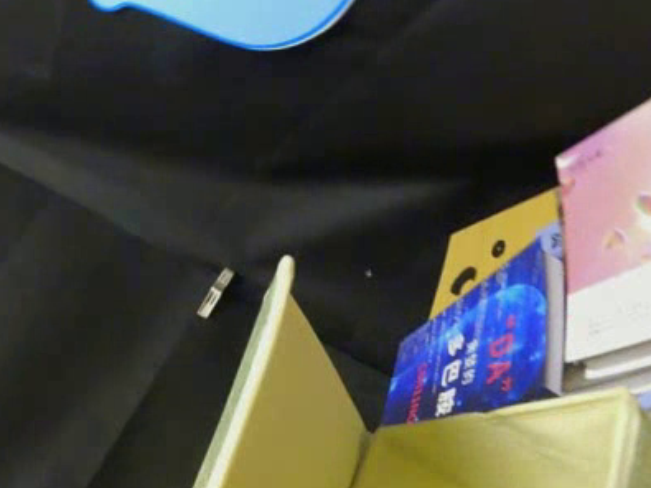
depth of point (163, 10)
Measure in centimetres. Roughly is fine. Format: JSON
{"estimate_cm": 65}
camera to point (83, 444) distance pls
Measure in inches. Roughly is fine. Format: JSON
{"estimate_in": 31}
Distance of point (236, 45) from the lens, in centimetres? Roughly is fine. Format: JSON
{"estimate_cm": 68}
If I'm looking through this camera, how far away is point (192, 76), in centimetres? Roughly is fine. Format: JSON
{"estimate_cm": 75}
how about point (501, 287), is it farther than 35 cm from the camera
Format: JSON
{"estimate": true}
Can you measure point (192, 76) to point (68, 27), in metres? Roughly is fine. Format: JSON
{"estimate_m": 0.21}
